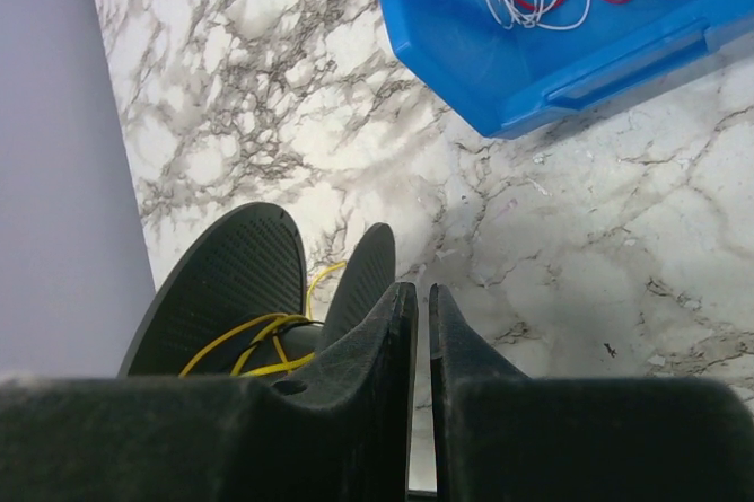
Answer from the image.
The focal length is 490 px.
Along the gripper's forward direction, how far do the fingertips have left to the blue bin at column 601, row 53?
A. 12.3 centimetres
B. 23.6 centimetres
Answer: A
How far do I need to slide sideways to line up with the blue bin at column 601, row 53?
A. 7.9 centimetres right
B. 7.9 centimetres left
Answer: A
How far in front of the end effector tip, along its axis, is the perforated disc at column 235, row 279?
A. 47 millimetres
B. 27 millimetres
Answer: A
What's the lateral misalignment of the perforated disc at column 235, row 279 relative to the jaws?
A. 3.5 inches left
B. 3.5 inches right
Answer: A
